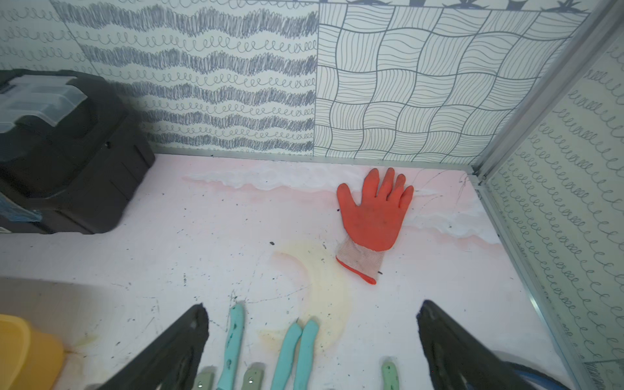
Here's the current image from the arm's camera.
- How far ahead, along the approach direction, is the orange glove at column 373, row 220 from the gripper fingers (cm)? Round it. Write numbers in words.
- Twenty-six centimetres.
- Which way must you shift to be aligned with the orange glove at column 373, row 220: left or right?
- Right.
